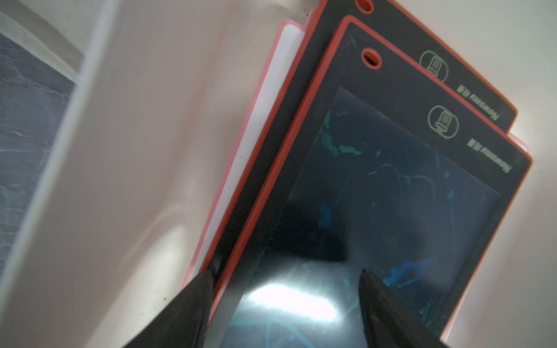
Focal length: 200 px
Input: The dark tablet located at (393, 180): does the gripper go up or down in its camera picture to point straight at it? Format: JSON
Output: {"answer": "up"}
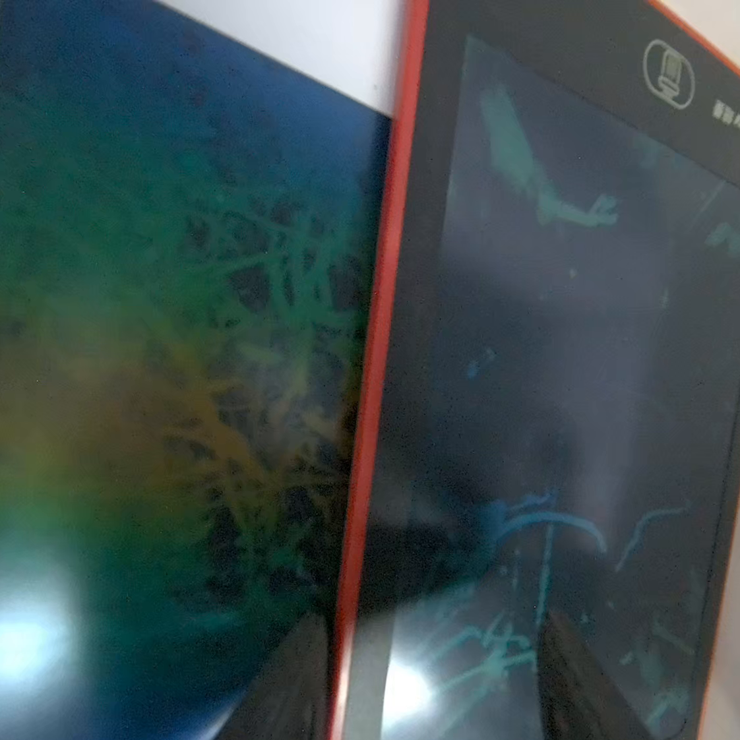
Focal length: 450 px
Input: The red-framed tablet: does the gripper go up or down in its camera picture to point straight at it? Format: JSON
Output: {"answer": "up"}
